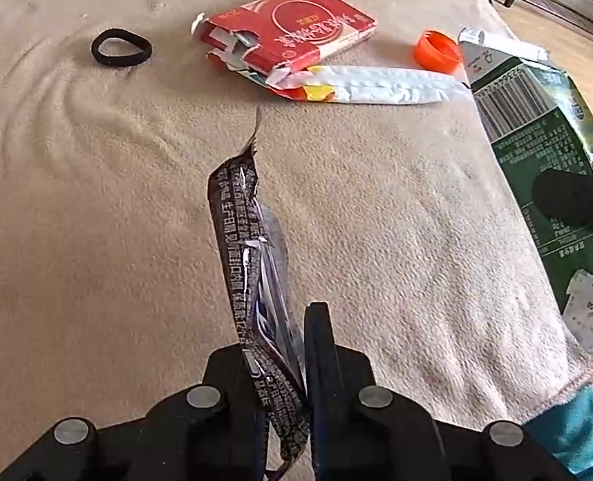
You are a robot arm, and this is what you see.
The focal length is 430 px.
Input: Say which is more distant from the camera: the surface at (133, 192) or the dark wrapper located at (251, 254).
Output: surface at (133, 192)
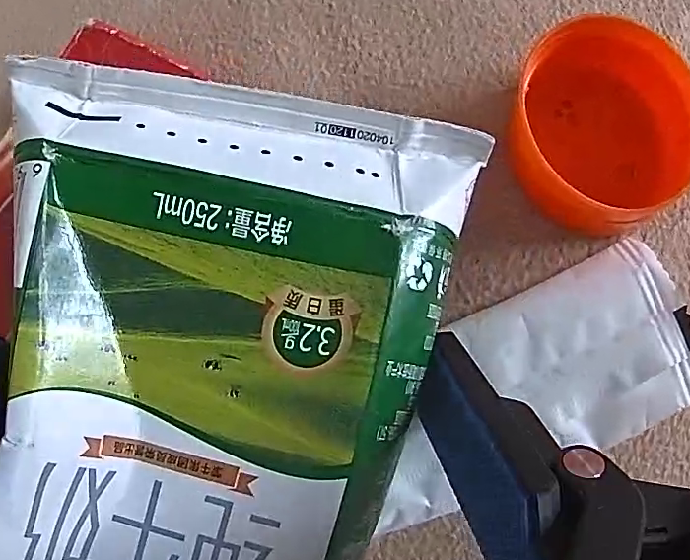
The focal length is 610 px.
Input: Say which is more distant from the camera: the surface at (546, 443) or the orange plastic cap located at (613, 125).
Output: orange plastic cap located at (613, 125)
